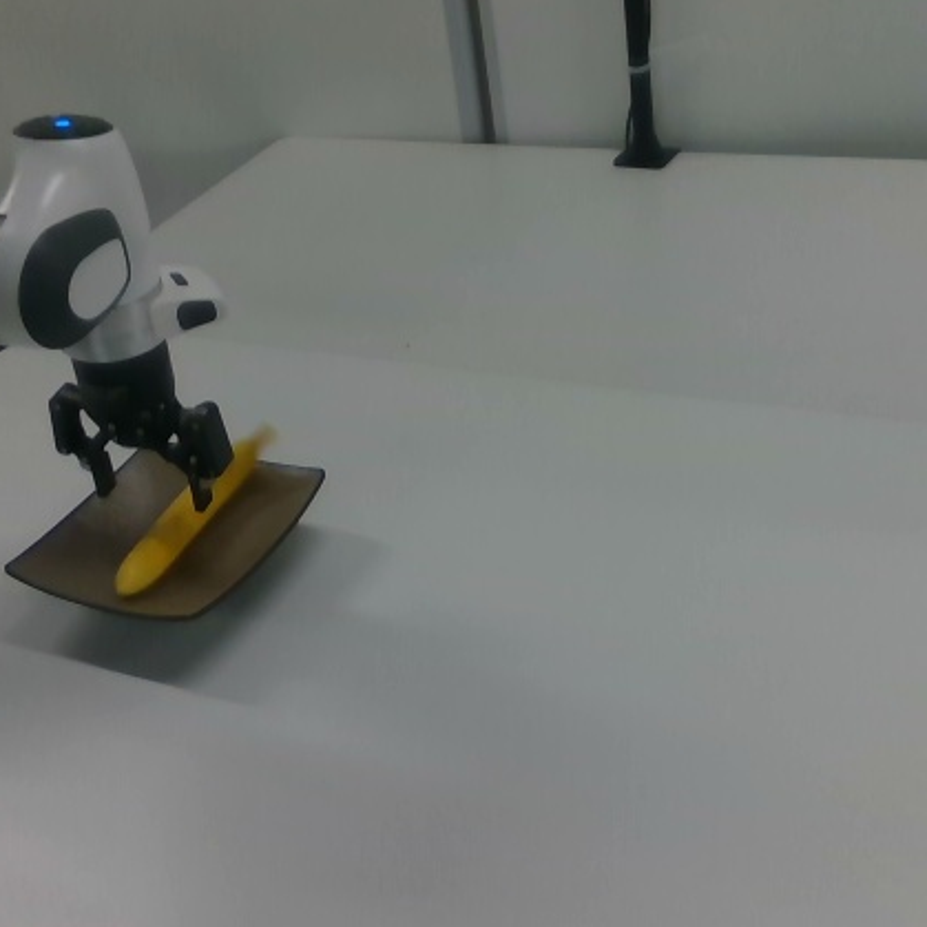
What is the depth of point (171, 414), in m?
1.09
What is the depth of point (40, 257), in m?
0.89
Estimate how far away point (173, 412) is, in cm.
109.6
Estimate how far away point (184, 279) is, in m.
1.06
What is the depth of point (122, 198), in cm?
97.1
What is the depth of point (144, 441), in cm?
110.2
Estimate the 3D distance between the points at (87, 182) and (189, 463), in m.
0.27
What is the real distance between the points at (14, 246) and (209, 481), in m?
0.31
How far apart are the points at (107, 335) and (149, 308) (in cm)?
3.7
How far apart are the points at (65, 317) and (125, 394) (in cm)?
15.4
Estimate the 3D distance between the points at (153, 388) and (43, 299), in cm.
18.5
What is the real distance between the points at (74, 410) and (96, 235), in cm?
24.1
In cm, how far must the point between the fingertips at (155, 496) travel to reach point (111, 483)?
4.5
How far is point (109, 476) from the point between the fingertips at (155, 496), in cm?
4.6
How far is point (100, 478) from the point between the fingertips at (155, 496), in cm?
4.9
